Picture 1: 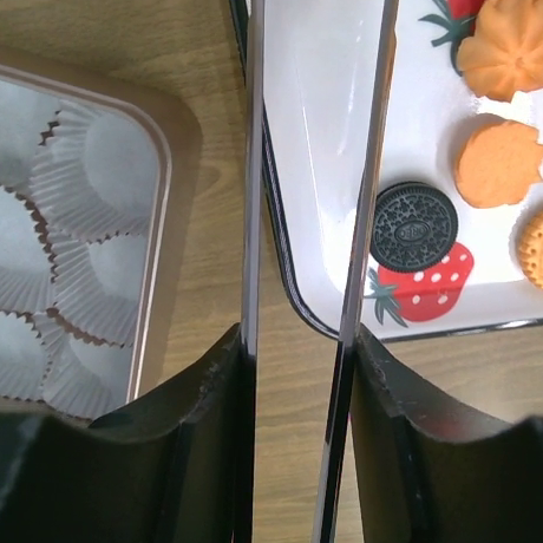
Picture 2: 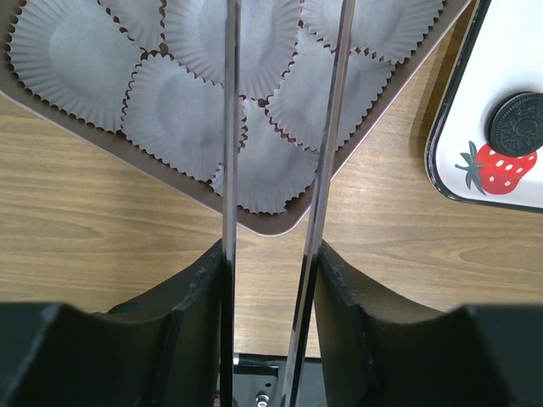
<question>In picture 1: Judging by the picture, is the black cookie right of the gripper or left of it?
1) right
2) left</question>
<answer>1</answer>
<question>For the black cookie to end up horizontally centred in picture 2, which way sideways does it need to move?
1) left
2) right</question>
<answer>1</answer>
